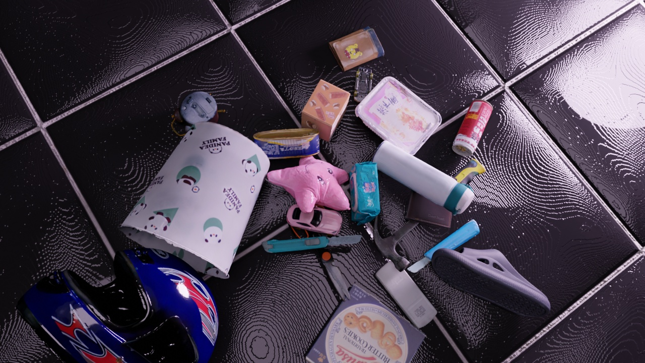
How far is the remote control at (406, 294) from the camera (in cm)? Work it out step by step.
Edge pixels: (384, 265), (429, 323)
True span across the view: about 15.8 cm
Apparent span = sqrt((429 - 384)^2 + (323 - 265)^2) = 73 px
Focal length: about 460 px
Depth = focal length * true span / apparent span = 460 * 15.8 / 73 = 99.6 cm
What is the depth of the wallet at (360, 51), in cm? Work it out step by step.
Edge pixels: (335, 58), (379, 40)
True span across the view: about 11.9 cm
Apparent span = sqrt((379 - 335)^2 + (58 - 40)^2) = 48 px
Depth = focal length * true span / apparent span = 460 * 11.9 / 48 = 114.0 cm
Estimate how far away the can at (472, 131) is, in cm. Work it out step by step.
Edge pixels: (484, 100), (460, 155)
True span across the view: about 14.2 cm
Apparent span = sqrt((484 - 460)^2 + (155 - 100)^2) = 60 px
Depth = focal length * true span / apparent span = 460 * 14.2 / 60 = 108.9 cm
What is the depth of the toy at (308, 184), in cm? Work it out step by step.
Edge pixels: (266, 178), (348, 178)
True span across the view: about 17.6 cm
Apparent span = 348 - 266 = 82 px
Depth = focal length * true span / apparent span = 460 * 17.6 / 82 = 98.7 cm
